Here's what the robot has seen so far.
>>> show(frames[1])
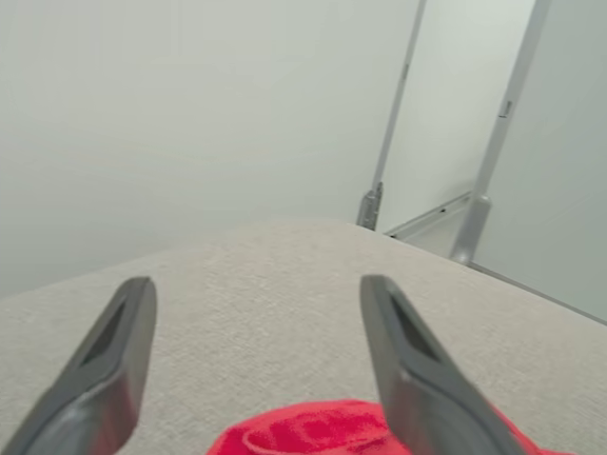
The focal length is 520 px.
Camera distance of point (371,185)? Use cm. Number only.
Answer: 123.4
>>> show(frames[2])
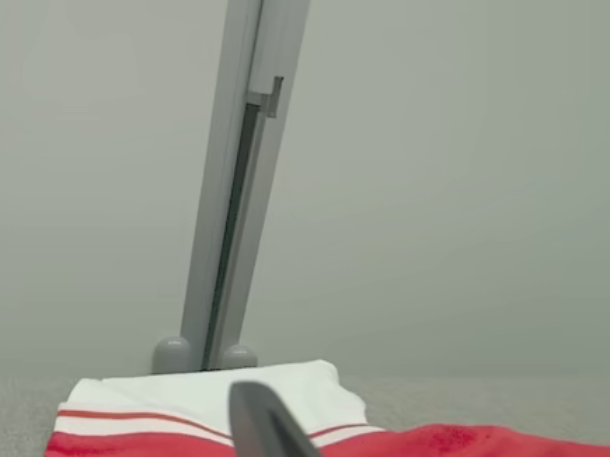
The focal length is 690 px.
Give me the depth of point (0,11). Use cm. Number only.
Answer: 56.3
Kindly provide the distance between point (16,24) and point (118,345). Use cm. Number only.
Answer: 32.4
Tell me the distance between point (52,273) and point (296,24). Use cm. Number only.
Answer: 31.3
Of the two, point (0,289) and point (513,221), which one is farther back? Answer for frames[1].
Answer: point (513,221)
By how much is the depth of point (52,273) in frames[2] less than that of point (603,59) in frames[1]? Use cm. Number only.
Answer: 26.3
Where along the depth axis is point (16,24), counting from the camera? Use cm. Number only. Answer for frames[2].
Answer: 57.1
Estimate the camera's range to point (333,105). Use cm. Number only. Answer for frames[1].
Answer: 100.9
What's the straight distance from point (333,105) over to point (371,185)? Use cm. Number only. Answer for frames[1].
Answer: 28.2
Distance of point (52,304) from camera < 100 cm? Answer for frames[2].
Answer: Yes.
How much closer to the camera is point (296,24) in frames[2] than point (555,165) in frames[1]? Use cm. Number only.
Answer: 33.7
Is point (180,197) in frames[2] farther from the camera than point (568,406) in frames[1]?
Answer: Yes.
